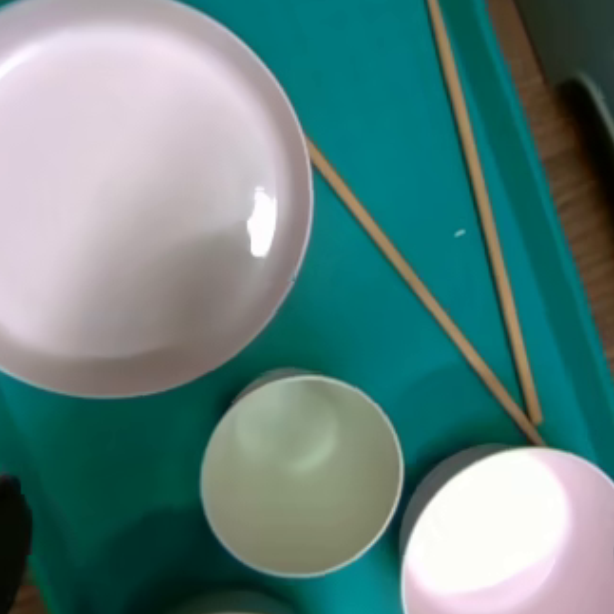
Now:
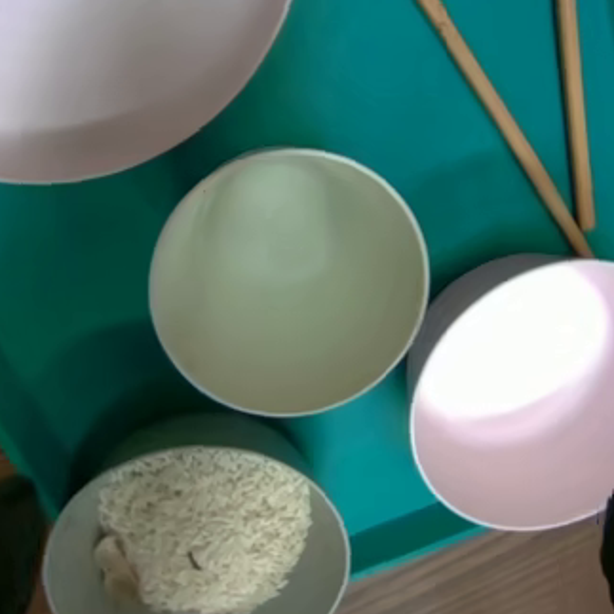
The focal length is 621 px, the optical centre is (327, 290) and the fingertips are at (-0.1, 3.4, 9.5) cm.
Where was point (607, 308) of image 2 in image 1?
[564, 489]
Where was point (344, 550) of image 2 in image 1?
out of view
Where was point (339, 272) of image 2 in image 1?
[338, 465]
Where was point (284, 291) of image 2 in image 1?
[294, 482]
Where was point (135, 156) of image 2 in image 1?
[181, 378]
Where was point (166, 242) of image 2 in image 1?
[213, 443]
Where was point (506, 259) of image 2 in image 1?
[473, 449]
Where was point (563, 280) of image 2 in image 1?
[521, 463]
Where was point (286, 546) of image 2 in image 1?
out of view
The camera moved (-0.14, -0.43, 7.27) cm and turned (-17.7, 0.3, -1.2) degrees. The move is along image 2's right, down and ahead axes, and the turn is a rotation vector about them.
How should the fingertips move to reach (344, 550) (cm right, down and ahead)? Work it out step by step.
Same point in image 1: out of view, so can't triangulate
Estimated depth ≈ 25.5 cm
Right of the camera = (x - centre x) * depth / focal length = (344 - 327) * 25.5 / 621 = 0.7 cm
Down from the camera = (y - centre y) * depth / focal length = (550 - 290) * 25.5 / 621 = 10.7 cm
From the fingertips = (right, down, depth) - fingertips = (0.7, 10.7, 25.5) - (-0.1, 3.4, 9.5) = (0.8, 7.3, 16.0) cm
Would closing now pinch that exact spot? no
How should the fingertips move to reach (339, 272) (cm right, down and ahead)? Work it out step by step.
Same point in image 1: (338, 465)
Lens distortion: small
With the camera's turn undone = (338, 465) rotated by (17.7, -0.3, 1.2) degrees = (333, 269)
Parallax in x = 333 - 339 = -6 px, too small to triangulate
Estimated depth ≈ 23.7 cm
Right of the camera = (x - centre x) * depth / focal length = (339 - 327) * 23.7 / 621 = 0.5 cm
Down from the camera = (y - centre y) * depth / focal length = (272 - 290) * 23.7 / 621 = -0.7 cm
From the fingertips = (right, down, depth) - fingertips = (0.5, -0.7, 23.7) - (-0.1, 3.4, 9.5) = (0.6, -4.1, 14.2) cm
Would closing now pinch that exact spot? no
